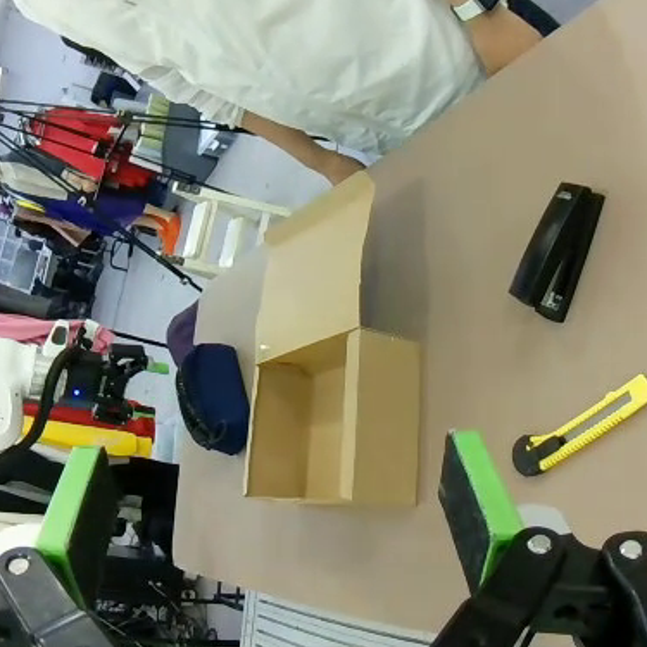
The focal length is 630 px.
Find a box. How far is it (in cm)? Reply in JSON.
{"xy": [352, 389], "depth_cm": 63.1}
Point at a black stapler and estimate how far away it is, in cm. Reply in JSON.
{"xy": [551, 266], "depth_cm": 49.1}
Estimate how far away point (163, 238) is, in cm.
461.7
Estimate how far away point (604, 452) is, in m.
0.432
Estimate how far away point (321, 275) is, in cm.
74.9
